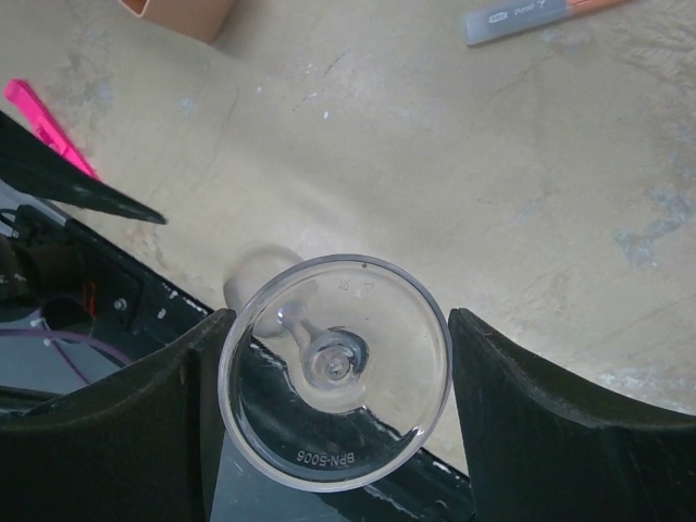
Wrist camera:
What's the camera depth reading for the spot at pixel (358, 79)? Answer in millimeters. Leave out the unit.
404
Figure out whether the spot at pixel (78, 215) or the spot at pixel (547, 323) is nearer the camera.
spot at pixel (547, 323)
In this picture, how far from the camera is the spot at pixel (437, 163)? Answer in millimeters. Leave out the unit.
392
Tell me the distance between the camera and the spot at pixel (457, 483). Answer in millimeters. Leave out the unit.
431
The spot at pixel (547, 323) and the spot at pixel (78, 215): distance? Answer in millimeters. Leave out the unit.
516
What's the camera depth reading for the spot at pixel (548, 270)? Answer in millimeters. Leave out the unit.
375
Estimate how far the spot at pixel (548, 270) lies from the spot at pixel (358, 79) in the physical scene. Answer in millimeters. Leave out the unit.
223
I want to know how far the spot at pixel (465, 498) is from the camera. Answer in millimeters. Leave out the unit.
430
